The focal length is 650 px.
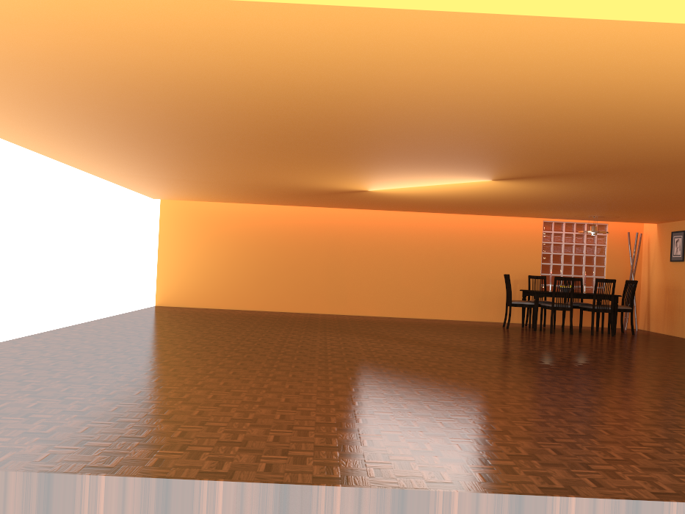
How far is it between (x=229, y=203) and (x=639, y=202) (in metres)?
6.11

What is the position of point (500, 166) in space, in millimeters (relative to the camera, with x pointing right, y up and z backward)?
(1353, 777, -5628)

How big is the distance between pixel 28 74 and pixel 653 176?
5.01m

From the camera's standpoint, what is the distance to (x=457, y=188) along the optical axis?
7219 mm

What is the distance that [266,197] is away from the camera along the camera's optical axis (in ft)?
30.2

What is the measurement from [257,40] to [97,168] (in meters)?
4.79

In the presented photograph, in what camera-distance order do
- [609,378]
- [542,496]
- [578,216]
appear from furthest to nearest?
1. [578,216]
2. [609,378]
3. [542,496]

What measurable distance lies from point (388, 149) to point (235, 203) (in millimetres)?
6008

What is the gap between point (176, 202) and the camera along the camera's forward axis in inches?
420

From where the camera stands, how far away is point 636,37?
2.52 metres

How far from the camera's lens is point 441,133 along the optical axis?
4.40 meters

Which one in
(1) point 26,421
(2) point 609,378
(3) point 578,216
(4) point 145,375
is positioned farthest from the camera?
(3) point 578,216

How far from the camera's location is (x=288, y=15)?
245cm

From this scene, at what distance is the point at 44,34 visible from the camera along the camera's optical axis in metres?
2.77

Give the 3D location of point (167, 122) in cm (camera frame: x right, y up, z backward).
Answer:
(-119, 92, -444)

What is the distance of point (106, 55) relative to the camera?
302 centimetres

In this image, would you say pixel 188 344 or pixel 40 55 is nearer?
pixel 40 55

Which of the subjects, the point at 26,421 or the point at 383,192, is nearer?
the point at 26,421

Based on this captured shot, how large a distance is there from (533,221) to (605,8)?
28.7ft

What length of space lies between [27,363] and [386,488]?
3.22 m

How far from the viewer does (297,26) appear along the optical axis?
2.56 meters

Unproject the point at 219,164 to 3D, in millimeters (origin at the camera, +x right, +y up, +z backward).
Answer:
(-1193, 890, -6283)

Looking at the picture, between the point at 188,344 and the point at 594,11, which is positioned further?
the point at 188,344
